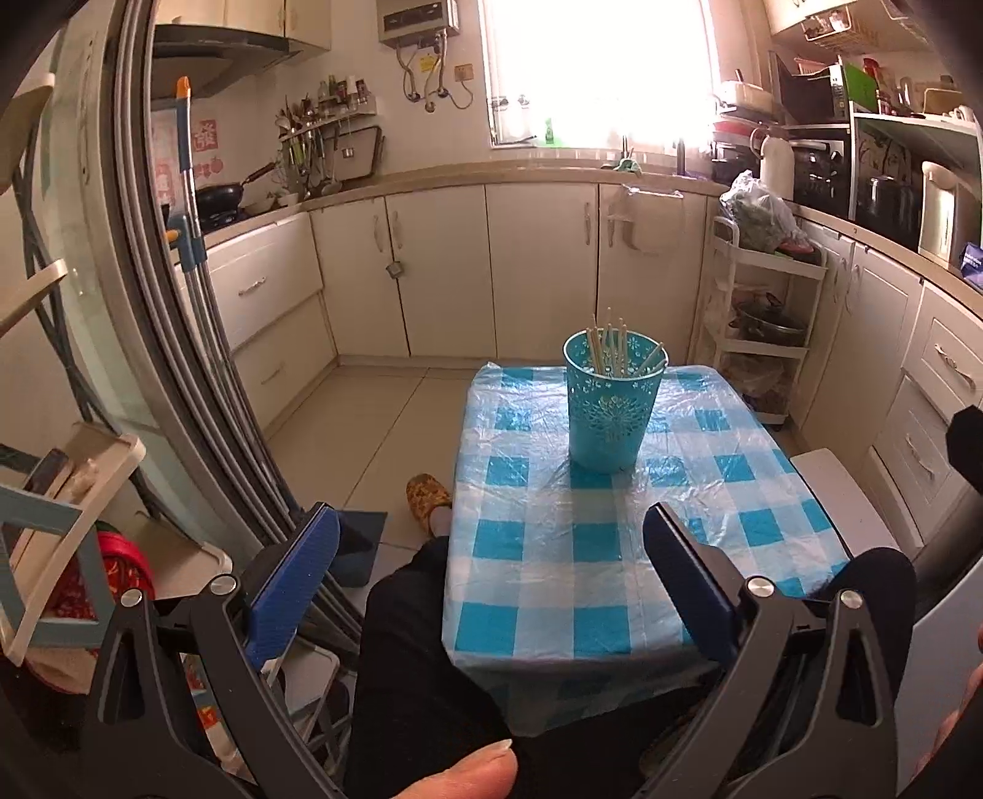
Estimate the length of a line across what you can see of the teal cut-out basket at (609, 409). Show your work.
Physical size ≈ 10.4 cm
Edges: (568, 402), (654, 402)
Size in the image = 654 - 568 = 86 px
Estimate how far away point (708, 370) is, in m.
0.659
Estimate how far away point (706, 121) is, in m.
1.156
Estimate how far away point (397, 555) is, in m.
0.855
